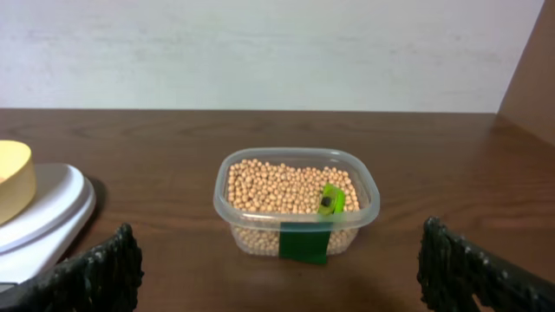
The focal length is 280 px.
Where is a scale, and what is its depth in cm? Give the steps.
Position in the image: (39, 233)
Endpoints: (17, 215), (68, 244)
Apparent span = sqrt((68 - 17)^2 + (244 - 215)^2) = 59 px
True span: about 5.8 cm
Depth = focal length * true span / apparent span = 280 * 5.8 / 59 = 27.5 cm
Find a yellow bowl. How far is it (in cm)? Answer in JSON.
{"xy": [18, 178], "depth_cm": 26.6}
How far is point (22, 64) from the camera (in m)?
0.54
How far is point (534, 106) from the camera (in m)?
0.55
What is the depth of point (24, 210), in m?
0.28
